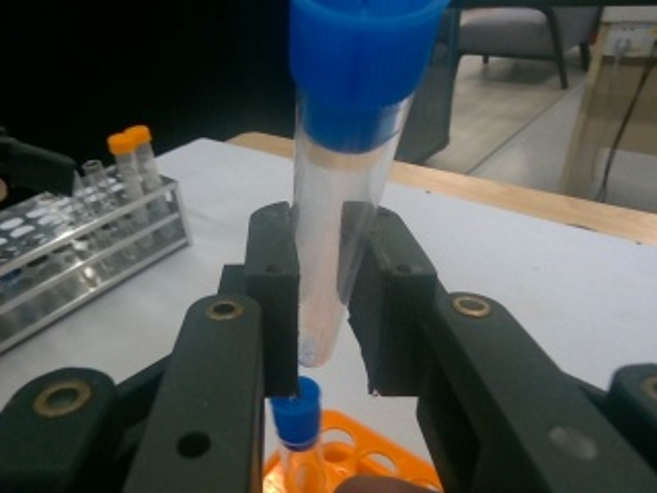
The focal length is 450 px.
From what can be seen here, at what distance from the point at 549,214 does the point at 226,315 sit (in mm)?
509

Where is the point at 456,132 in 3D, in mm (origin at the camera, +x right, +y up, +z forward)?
(719, 646, 2597)

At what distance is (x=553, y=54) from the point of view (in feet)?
10.195

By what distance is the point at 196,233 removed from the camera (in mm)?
471

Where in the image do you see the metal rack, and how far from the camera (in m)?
[27,268], 0.341 m

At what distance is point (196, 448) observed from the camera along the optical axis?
0.050 m

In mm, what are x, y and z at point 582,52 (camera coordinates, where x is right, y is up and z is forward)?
(1911, 1473, 3545)

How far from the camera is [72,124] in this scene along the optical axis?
0.899 meters

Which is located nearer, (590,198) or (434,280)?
(434,280)

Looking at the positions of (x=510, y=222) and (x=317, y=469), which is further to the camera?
(x=510, y=222)

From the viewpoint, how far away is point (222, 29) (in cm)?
110.4

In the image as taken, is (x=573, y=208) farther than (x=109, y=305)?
Yes

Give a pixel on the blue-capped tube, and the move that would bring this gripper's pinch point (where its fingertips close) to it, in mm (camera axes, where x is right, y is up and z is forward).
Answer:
(345,175), offset (4, 18, -42)

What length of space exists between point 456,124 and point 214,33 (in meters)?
1.950

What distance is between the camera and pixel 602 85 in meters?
1.396

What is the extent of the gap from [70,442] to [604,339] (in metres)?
0.357

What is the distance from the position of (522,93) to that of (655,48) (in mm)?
2054

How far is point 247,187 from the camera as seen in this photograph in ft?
1.835

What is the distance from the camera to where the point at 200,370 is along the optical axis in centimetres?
5.9
